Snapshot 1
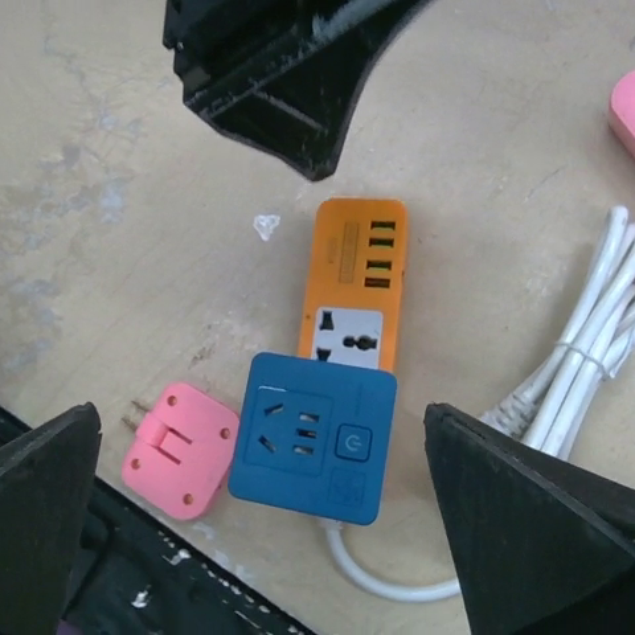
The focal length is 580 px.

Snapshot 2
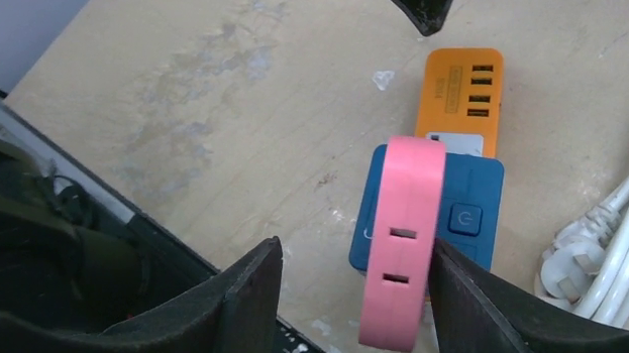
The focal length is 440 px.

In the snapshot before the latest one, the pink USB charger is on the left.
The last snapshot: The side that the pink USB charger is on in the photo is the right.
